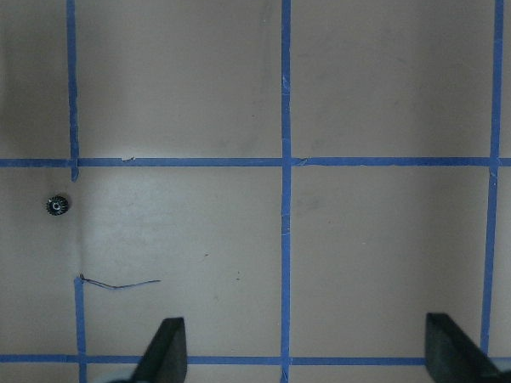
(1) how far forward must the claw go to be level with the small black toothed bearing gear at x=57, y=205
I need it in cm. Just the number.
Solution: 30.0
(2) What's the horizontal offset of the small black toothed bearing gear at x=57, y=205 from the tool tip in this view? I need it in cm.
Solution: 26.5 to the left
